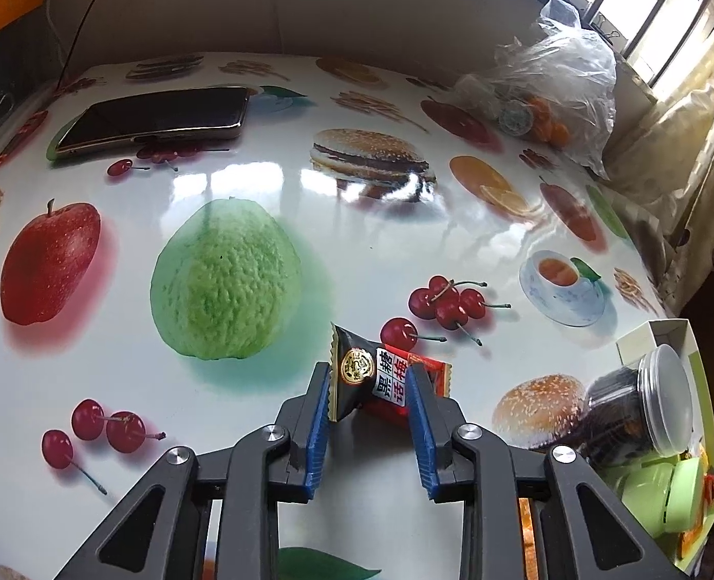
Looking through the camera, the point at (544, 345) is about 16.8cm away.
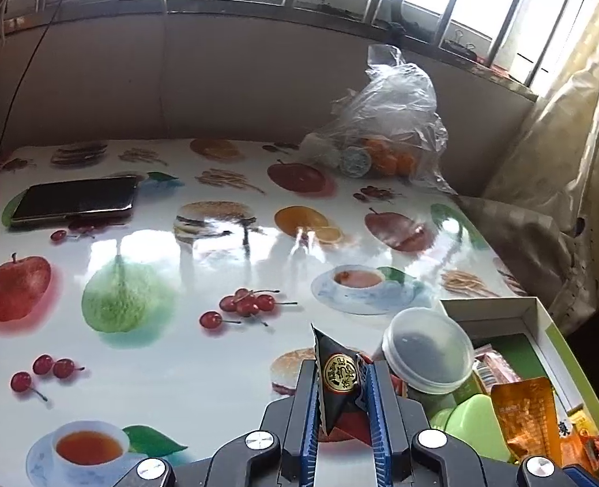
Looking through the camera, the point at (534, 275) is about 60.2cm away.
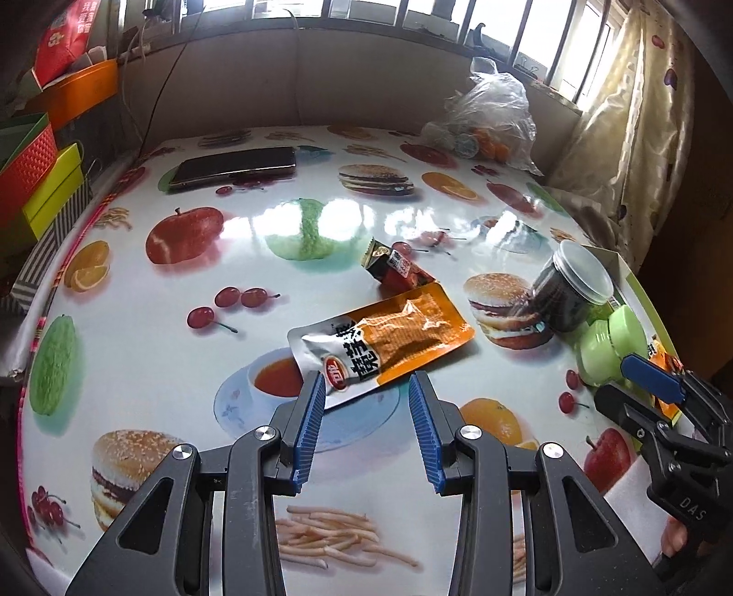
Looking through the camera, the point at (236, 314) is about 17.9cm away.
